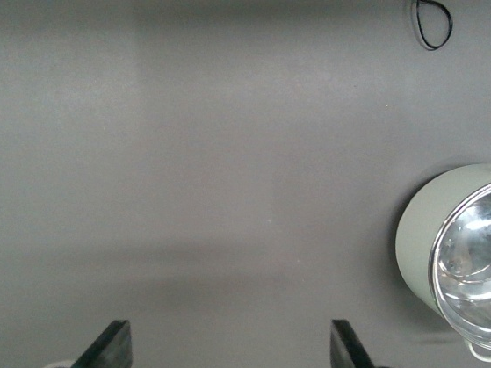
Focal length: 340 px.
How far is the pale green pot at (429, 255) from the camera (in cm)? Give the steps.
Physical size ≈ 24.3 cm
Edge pixels: (460, 167), (460, 334)
Size in the image = 334 − 167 = 167 px
Distance = focal length × physical size / size in the image = 340 × 24.3 / 167 = 49.5 cm
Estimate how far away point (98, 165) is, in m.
0.561
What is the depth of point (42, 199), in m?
0.575
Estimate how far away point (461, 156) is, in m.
0.546
